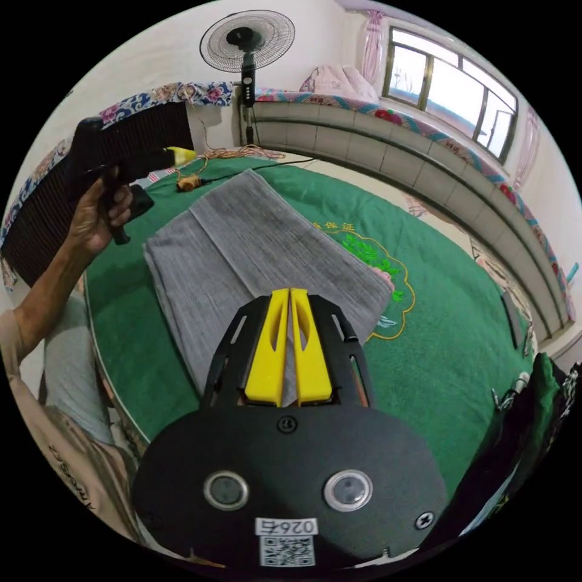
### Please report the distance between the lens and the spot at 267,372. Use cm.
6.7

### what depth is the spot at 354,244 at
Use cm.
35.3

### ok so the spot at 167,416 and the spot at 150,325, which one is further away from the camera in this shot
spot at 150,325

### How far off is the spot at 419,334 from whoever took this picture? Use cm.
24.8

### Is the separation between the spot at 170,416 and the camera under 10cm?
no

